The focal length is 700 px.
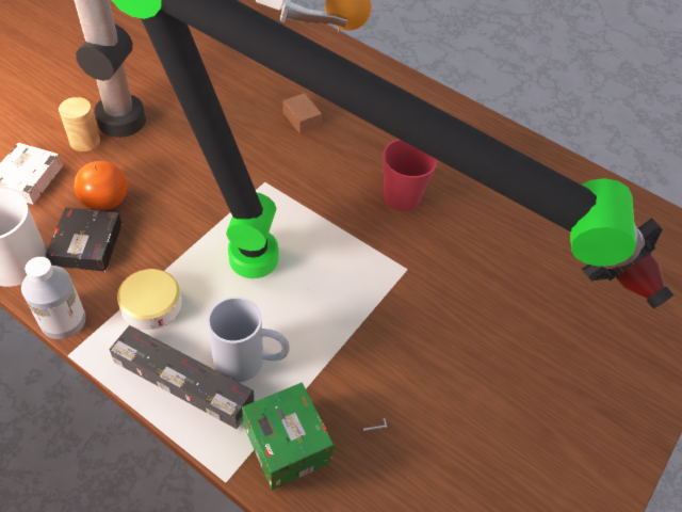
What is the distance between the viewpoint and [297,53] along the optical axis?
26.43 inches

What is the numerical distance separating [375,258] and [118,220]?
15.62 inches

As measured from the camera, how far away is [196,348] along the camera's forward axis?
96.3 centimetres

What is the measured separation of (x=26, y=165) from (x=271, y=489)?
64.5cm

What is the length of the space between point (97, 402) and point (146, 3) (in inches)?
52.30

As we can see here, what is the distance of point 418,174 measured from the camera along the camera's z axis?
45.06 inches

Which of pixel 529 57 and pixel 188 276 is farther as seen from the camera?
pixel 529 57

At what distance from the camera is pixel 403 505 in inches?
33.62

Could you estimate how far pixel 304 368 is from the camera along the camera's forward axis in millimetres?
955

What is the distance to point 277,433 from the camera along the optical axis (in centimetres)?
83.3

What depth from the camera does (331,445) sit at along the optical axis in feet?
2.721

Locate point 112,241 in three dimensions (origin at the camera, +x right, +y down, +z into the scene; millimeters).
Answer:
(-342, -22, 1044)

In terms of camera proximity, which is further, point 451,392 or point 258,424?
point 451,392

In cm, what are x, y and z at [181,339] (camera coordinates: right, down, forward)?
(-22.1, 11.6, 96.9)

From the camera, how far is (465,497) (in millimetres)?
865

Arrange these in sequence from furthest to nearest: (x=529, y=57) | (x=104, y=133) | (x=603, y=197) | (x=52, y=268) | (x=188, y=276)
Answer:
1. (x=529, y=57)
2. (x=104, y=133)
3. (x=188, y=276)
4. (x=52, y=268)
5. (x=603, y=197)

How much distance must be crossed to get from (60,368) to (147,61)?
0.918 meters
